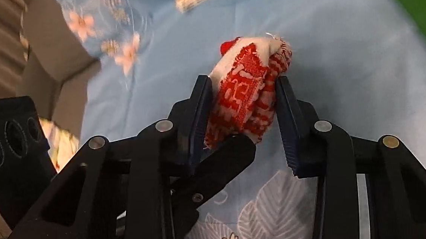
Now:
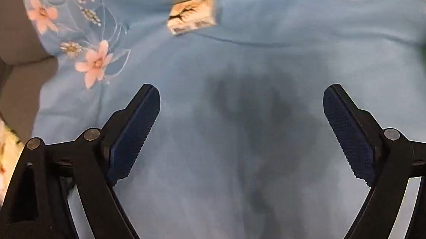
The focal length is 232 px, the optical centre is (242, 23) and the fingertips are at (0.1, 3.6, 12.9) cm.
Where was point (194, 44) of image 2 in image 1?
[199, 15]
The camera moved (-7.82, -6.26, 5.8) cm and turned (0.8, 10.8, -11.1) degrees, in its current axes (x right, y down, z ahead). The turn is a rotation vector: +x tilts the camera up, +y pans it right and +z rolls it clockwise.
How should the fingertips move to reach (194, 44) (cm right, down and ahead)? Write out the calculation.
In image 1: (199, 15)
Lens distortion: small
Without the rotation = (199, 15) rotated by (-0.8, -10.8, 11.1) degrees = (154, 5)
Parallax in x = 154 − 194 = -40 px
Pixels from centre = 154 − 242 = -88 px
Depth = (focal length × move right − pixels from centre × move ahead) ÷ parallax = (232 × (-7.82) − (-88) × 5.8) ÷ (-40) = (-1814.24 − (-510.4)) ÷ (-40) = -1303.84 ÷ (-40) = 32.6 cm
Right of the camera = (x − centre x) × depth ÷ focal length = (194 − 242) × 32.6 ÷ 232 = -6.7 cm
Down from the camera = (y − centre y) × depth ÷ focal length = (44 − 23) × 32.6 ÷ 232 = 3.0 cm
From the fingertips = (right, down, depth) − fingertips = (-6.7, 3.0, 32.6) − (0.1, 3.6, 12.9) = (-6.8, -0.6, 19.7) cm
Is that point where the fingertips would close? no
